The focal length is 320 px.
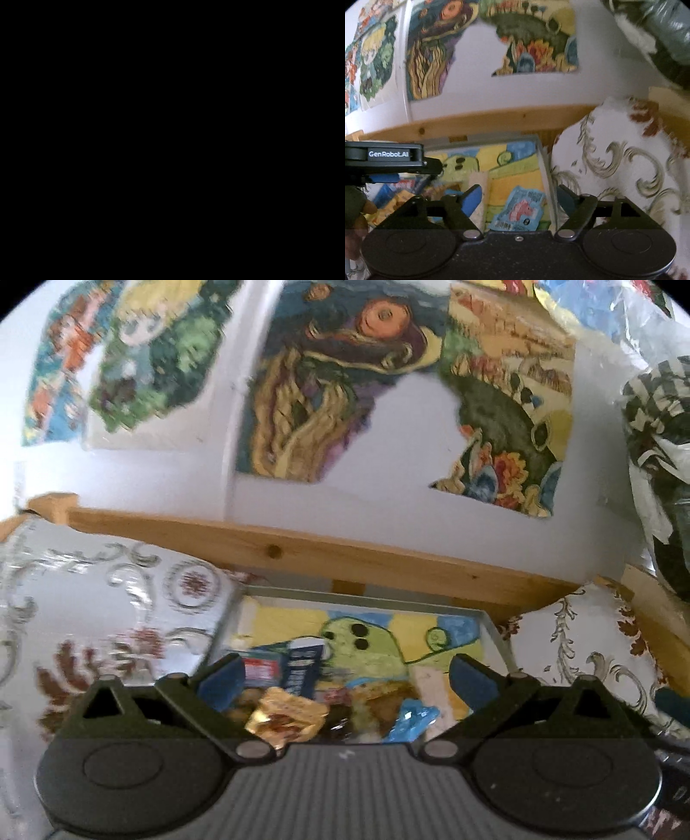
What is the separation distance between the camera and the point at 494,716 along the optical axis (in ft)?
0.231

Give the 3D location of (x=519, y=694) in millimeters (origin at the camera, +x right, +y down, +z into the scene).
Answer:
(50, 34, 80)

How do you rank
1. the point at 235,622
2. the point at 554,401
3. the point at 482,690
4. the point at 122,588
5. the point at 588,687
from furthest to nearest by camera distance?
the point at 554,401 → the point at 235,622 → the point at 122,588 → the point at 482,690 → the point at 588,687

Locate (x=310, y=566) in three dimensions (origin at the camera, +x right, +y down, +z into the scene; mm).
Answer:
(-51, -17, 427)

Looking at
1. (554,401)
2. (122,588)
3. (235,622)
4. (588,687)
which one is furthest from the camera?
(554,401)

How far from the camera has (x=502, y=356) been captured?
374mm

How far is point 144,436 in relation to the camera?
398mm

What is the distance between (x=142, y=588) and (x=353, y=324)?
1.476 ft

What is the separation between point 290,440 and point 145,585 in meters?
0.277

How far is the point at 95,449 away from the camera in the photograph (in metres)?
0.393

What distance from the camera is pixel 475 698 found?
11.0 centimetres

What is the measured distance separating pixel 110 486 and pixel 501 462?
657 millimetres

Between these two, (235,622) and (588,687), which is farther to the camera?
(235,622)

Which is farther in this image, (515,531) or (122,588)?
(515,531)

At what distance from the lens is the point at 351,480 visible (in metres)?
0.452

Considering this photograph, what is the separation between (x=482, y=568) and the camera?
0.438 metres

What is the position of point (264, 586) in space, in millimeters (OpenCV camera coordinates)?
(-110, 10, 411)

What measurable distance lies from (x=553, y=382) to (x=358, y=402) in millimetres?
349

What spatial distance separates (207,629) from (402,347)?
461 millimetres

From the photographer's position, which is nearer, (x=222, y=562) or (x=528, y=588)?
(x=222, y=562)

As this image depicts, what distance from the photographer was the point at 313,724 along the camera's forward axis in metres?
0.267

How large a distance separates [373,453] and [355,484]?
0.181ft

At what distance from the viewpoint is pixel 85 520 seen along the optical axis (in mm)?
377
